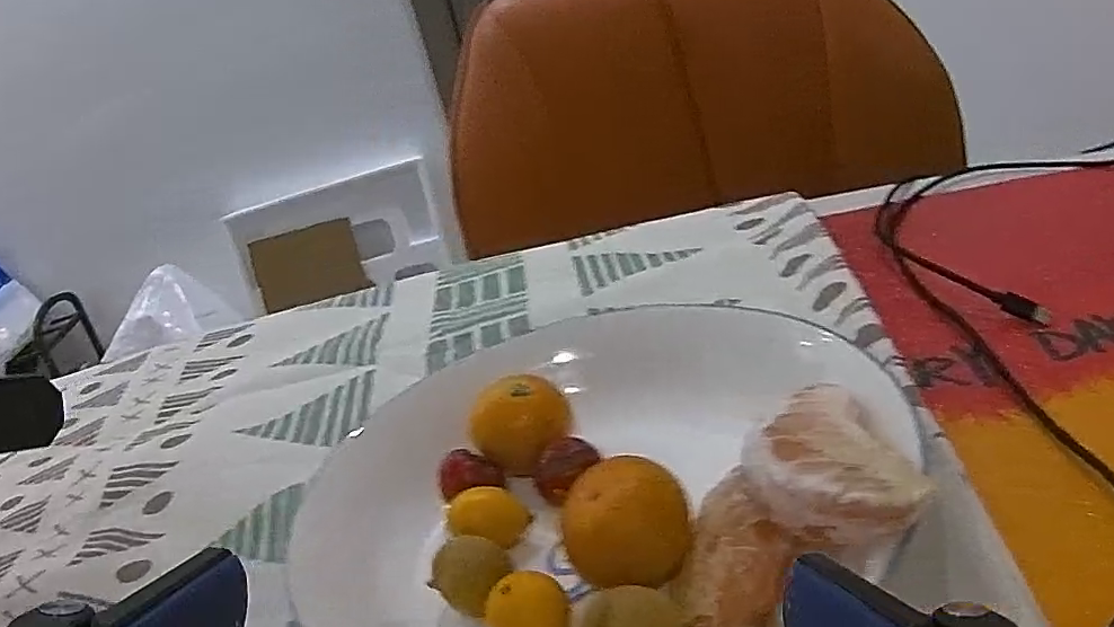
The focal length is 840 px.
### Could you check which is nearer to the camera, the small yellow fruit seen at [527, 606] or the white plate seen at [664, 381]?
The small yellow fruit is the nearer one.

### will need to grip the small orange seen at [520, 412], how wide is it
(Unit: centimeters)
About 3.6 cm, judging by the image.

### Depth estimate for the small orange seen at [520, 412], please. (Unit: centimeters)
Roughly 30.9 cm.

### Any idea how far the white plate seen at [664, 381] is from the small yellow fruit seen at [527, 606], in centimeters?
~12.2 cm

